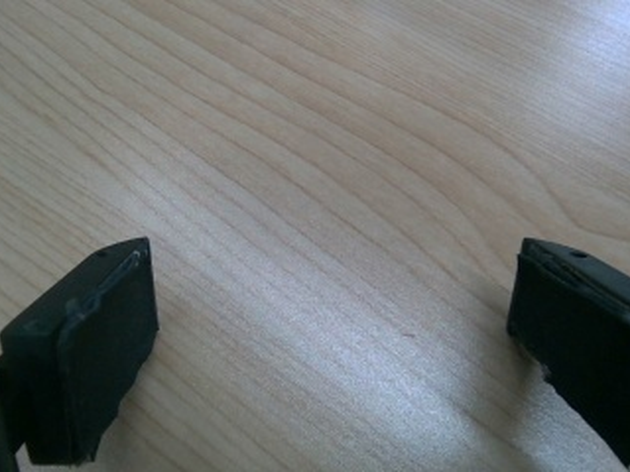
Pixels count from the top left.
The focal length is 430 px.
1. Quick one: depth of the point at (140, 152), in mm?
roughly 124 mm
2. Quick one: depth of the point at (491, 69), in mm?
roughly 145 mm
3. Quick one: depth of the point at (473, 410), in mm?
roughly 95 mm
4. Quick one: depth of the point at (353, 44), in mm?
roughly 149 mm
5. Quick one: depth of the point at (79, 38), in mm?
roughly 147 mm
